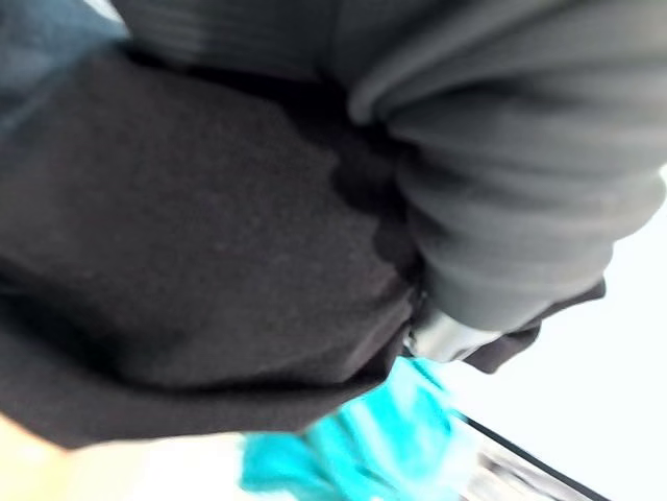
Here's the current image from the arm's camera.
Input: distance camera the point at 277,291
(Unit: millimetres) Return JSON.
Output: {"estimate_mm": 89}
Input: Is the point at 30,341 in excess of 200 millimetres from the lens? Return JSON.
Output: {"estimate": false}
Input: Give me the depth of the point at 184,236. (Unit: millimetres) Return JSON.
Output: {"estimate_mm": 85}
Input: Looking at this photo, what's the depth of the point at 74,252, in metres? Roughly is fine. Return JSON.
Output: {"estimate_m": 0.09}
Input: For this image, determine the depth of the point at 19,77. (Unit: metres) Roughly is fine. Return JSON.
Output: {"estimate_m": 0.08}
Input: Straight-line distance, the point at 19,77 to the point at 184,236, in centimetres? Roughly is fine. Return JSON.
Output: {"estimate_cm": 6}
